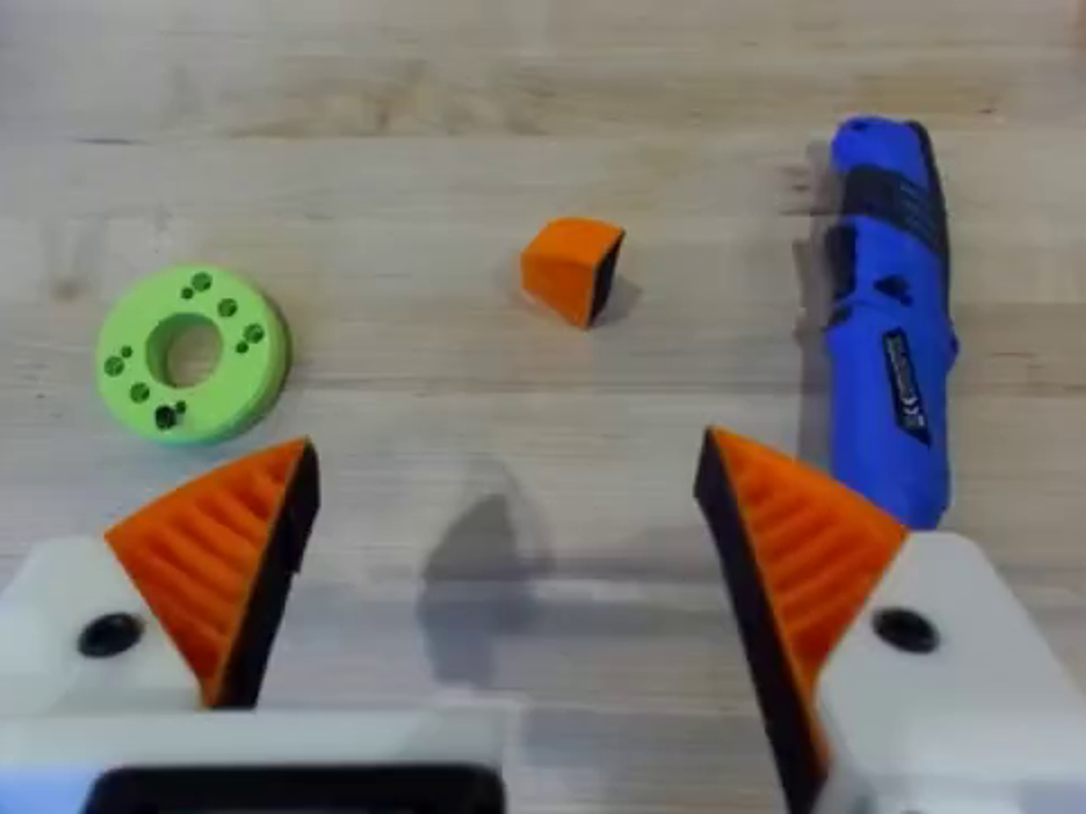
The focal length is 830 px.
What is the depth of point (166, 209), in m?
0.434
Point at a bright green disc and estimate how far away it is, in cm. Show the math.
Position in the image: (191, 295)
Endpoints: (96, 354), (288, 354)
Size in pixels = 288 − 96 = 192 px
Physical size ≈ 9.2 cm
Depth = focal length × physical size / size in pixels = 830 × 9.2 / 192 = 39.8 cm
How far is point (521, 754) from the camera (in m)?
0.374
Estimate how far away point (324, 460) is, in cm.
40.4
